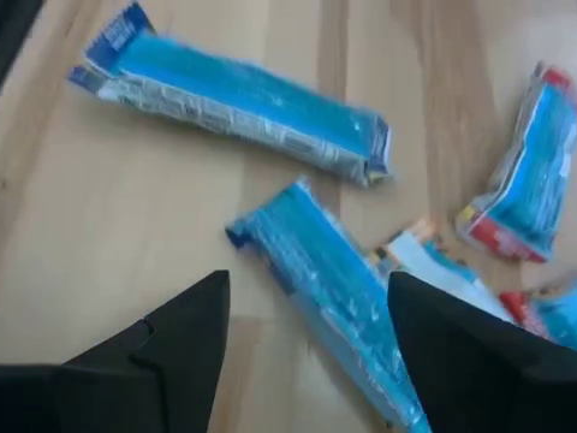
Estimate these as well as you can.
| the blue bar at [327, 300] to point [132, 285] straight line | 6.6 cm |
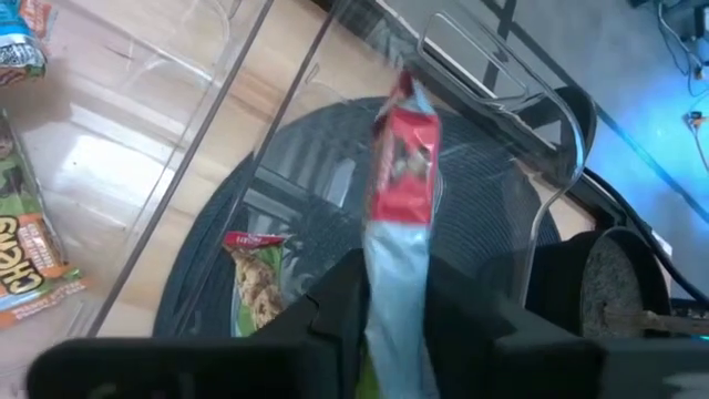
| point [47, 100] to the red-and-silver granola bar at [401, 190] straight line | 19.2 cm |
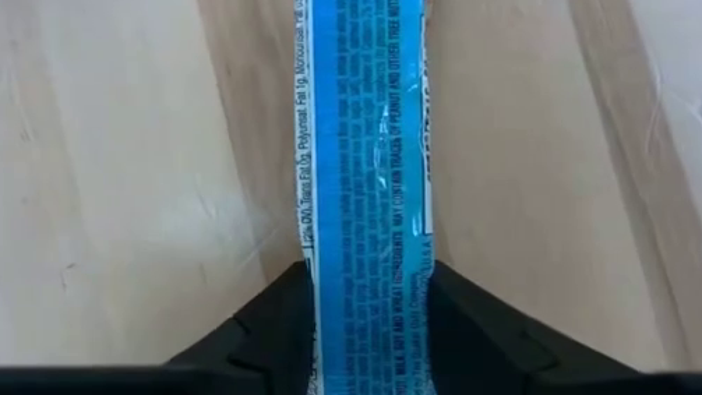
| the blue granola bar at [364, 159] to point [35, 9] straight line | 9.9 cm |
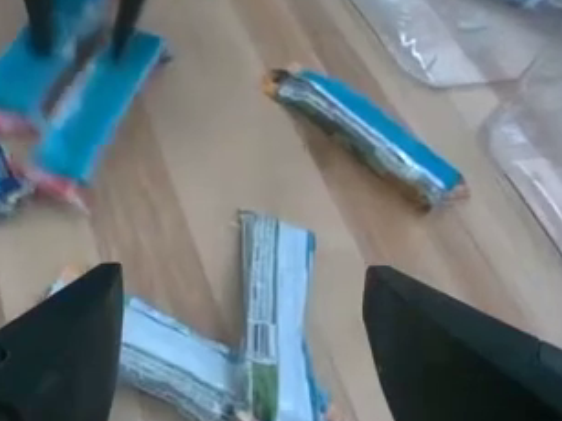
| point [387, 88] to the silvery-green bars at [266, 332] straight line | 22.1 cm |
